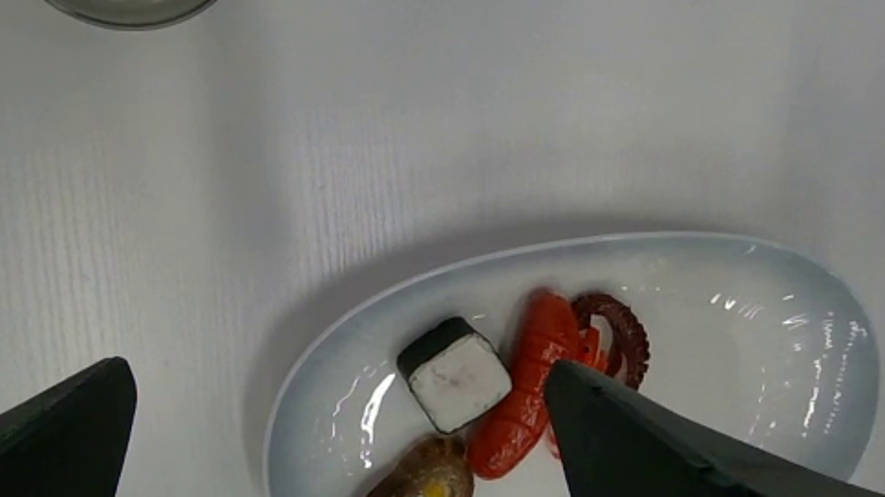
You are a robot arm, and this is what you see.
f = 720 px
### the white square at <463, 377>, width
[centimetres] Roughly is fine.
4 cm

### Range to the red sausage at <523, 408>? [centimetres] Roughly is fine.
33 cm

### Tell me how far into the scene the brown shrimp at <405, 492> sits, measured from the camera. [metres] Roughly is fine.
0.34 m

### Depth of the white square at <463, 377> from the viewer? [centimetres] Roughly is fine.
32 cm

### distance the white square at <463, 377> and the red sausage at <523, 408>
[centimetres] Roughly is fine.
4 cm

